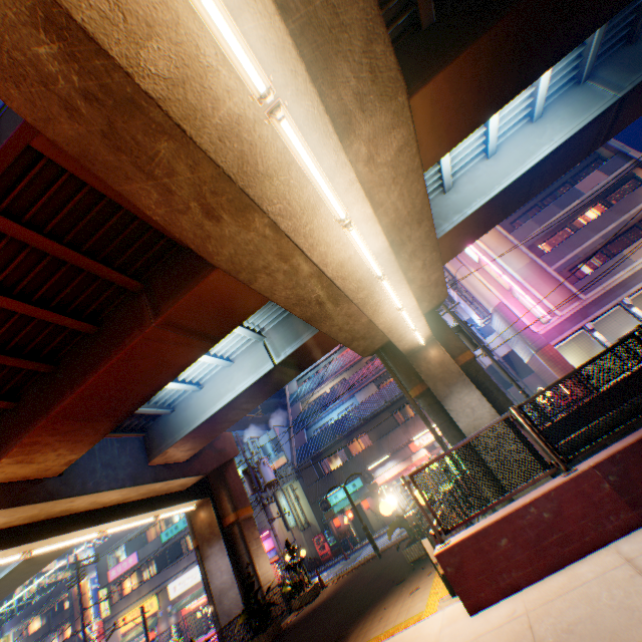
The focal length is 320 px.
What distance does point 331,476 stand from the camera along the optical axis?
88.1 ft

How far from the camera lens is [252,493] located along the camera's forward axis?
2080cm

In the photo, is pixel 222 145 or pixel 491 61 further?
pixel 491 61

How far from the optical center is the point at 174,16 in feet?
9.27

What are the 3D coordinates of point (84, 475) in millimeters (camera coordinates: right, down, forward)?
(-8222, 5394, 11172)

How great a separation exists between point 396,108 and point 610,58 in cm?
1065

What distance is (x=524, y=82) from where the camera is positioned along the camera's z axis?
7.47 m

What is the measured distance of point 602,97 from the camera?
10.1 meters

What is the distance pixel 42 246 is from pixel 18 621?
64.0m

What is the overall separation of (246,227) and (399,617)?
28.3ft

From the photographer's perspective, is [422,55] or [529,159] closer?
[422,55]

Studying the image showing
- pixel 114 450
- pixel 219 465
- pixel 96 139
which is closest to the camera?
pixel 96 139

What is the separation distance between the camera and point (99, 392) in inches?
335

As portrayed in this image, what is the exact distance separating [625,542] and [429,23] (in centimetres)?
978

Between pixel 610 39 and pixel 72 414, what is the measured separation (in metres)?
19.5

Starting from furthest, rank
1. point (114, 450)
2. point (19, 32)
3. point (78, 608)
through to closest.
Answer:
point (78, 608) → point (114, 450) → point (19, 32)

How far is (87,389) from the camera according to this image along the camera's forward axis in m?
8.19

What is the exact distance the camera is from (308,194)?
198 inches

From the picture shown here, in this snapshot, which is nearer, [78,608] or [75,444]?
[75,444]

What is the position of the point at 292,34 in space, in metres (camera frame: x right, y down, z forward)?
(-0.38, -3.77, 4.23)

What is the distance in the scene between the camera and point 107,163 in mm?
4418

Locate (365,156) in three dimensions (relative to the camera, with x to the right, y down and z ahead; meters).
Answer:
(0.81, -2.96, 5.80)

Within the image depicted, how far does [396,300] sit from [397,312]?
3.73ft
